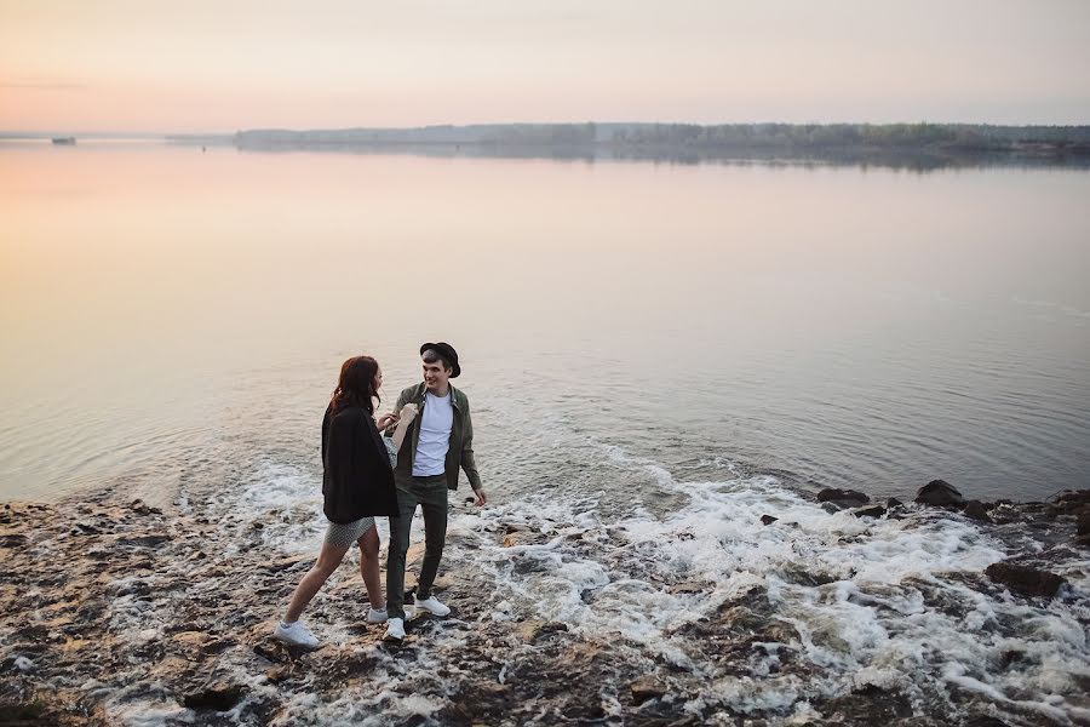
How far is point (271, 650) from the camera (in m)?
7.297
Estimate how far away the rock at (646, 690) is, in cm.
682.8
